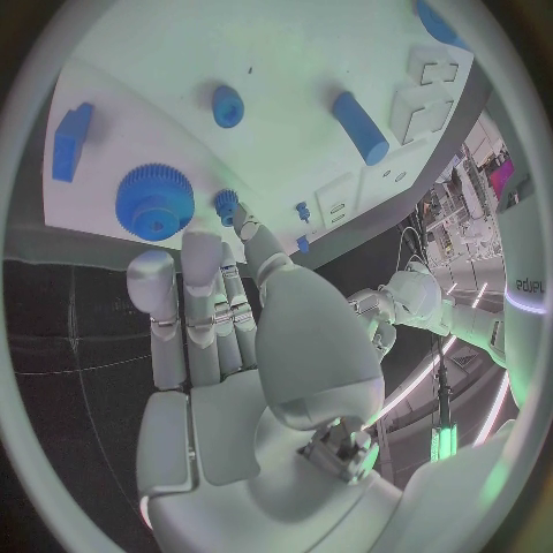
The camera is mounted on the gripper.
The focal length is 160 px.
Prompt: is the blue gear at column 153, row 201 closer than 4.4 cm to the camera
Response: No.

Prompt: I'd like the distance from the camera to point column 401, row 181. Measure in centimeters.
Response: 19.3 cm.

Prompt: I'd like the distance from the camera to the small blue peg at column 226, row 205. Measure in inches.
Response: 4.6 in.

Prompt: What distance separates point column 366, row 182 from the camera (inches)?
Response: 6.9 in.

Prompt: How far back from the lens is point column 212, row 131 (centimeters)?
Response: 7.2 cm.

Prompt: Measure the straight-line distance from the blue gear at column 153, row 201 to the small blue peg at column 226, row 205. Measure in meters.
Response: 0.055 m.

